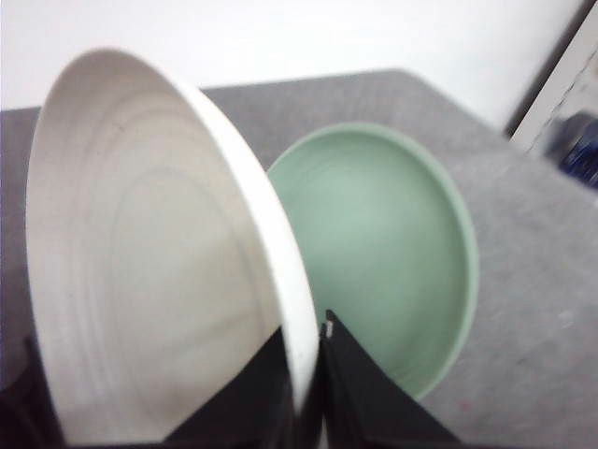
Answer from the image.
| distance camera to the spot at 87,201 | 21 centimeters. |
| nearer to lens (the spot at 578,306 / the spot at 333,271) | The spot at 333,271. |
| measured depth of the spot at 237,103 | 62 centimeters. |
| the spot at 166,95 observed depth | 14 centimeters. |
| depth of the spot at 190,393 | 17 centimeters. |
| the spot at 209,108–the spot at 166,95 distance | 5 centimeters. |
